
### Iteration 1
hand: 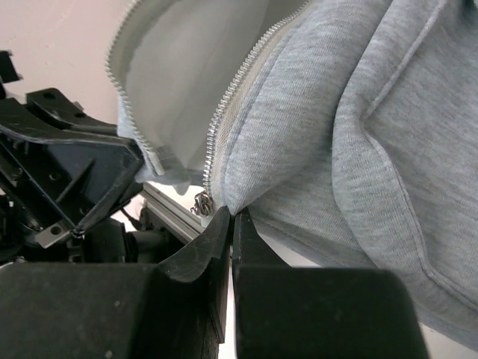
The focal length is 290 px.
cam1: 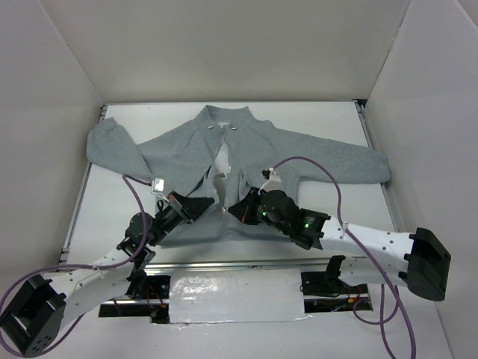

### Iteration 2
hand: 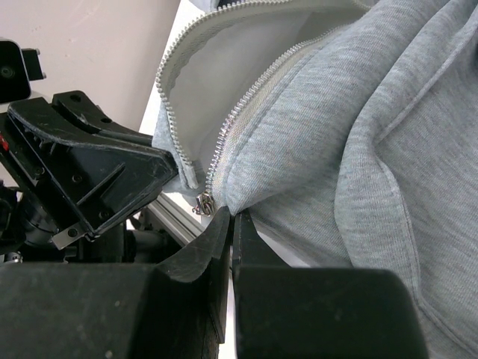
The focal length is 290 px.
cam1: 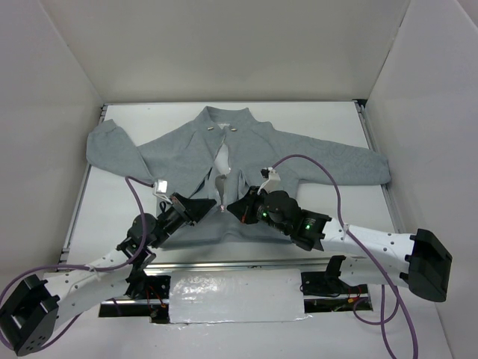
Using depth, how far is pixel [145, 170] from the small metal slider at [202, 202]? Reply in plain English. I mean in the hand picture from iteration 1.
The small metal slider at [202, 202] lies at a distance from pixel [145, 170] of about 1.7 inches.
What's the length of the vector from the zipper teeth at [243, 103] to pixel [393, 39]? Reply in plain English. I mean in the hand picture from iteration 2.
From the zipper teeth at [243, 103] to pixel [393, 39] it is 3.2 inches.
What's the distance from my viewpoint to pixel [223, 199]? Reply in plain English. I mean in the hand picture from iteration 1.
The distance between the camera and pixel [223, 199] comes out to 5.6 inches.
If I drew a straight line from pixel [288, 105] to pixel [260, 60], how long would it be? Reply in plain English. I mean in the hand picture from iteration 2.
The straight-line distance between pixel [288, 105] and pixel [260, 60] is 1.7 inches.
